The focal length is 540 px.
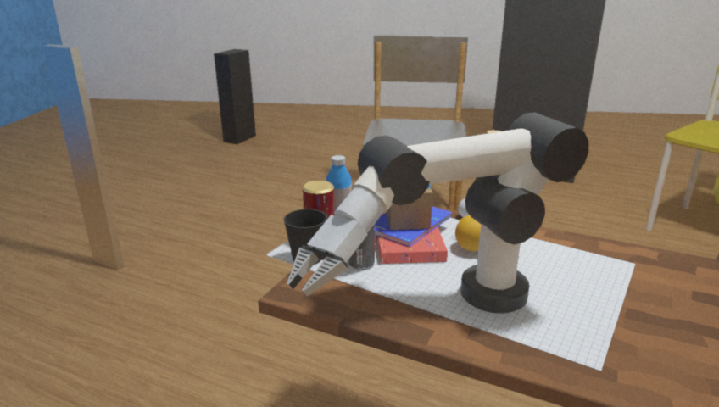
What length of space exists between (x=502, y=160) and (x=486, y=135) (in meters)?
0.052

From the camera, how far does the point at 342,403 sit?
5.113 feet

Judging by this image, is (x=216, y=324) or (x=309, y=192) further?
(x=216, y=324)

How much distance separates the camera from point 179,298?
2037 millimetres

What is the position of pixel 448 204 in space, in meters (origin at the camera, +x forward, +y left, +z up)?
(2.806, -0.459, -0.007)

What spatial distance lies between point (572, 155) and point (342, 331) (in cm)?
47.2

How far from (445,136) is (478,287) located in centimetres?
148.7

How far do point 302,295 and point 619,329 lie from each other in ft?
1.780

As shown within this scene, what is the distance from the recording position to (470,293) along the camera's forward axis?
944 mm

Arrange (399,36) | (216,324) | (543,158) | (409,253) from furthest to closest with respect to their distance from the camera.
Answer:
(399,36) > (216,324) > (409,253) > (543,158)

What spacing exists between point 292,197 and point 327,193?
5.883ft

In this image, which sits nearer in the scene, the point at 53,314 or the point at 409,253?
the point at 409,253

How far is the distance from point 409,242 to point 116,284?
4.924 ft

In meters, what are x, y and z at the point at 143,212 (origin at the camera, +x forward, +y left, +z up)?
(2.730, 1.088, -0.045)

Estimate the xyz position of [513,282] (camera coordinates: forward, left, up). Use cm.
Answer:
(94.6, -26.9, -13.8)

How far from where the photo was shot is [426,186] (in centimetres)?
89.2

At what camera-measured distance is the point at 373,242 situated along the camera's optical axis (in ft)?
3.447

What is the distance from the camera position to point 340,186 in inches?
46.98

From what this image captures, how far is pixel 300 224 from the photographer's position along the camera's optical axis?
1.109 meters

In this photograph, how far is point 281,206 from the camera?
279.2 centimetres

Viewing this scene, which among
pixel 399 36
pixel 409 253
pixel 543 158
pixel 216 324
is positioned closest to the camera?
pixel 543 158

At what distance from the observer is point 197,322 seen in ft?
6.247
